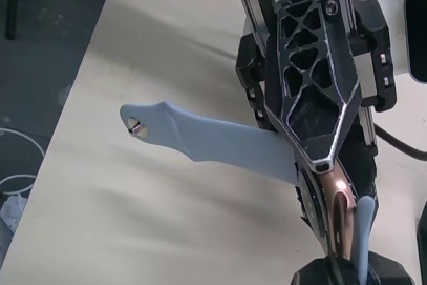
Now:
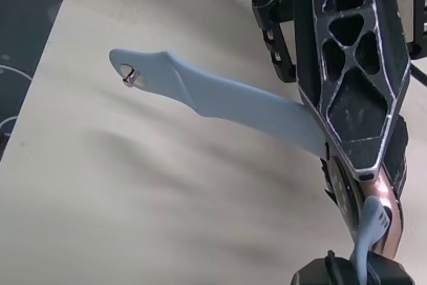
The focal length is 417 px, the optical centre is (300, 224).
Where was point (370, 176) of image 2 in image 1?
moved
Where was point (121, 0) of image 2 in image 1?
[122, 82]
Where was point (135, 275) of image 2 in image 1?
out of view
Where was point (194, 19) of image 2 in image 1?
[187, 95]
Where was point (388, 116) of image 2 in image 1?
moved
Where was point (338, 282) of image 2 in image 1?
on the gripper
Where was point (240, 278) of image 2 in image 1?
out of view
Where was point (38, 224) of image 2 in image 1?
out of view
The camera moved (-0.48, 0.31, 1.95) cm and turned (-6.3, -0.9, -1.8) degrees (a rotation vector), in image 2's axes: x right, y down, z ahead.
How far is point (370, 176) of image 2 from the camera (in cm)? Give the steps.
In image 1: it moved, so can't triangulate
Estimated depth ≈ 8.9 cm
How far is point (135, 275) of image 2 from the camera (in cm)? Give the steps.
In image 1: out of view, so can't triangulate
Estimated depth ≈ 14.9 cm
